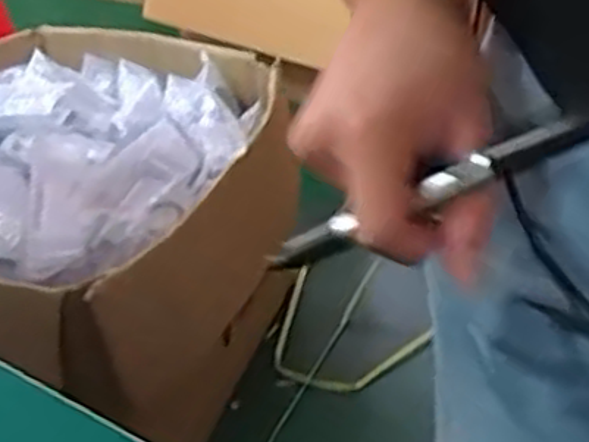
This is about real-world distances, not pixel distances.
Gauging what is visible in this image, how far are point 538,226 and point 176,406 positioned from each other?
0.746 metres

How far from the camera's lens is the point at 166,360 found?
1025 mm

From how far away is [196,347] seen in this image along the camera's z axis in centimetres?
107.8

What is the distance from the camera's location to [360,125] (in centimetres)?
37.7

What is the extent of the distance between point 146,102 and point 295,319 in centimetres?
42.2

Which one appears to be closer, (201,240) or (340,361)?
(201,240)

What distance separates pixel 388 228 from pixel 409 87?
0.058 meters

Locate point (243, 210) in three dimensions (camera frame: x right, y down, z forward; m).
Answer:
(-0.057, -0.012, 1.080)

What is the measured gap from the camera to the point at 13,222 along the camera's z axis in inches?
39.69

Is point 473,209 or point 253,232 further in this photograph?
point 253,232

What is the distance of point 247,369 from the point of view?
134.4 cm

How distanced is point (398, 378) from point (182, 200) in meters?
0.450

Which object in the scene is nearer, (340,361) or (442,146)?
(442,146)

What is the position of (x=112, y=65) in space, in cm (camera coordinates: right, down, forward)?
(-24.6, -21.2, 130.4)

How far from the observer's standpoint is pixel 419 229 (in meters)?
0.386

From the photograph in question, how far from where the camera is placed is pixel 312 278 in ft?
4.733

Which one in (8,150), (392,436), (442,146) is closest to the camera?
(442,146)

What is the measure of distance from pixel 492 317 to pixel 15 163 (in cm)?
76.5

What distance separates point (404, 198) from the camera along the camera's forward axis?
15.01 inches

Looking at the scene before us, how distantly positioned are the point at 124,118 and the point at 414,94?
811mm

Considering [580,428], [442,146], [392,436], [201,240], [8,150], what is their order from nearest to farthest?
[442,146] < [580,428] < [201,240] < [8,150] < [392,436]

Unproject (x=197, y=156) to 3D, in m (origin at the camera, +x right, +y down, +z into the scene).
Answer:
(-0.109, -0.073, 1.083)

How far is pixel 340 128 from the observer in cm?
38.5
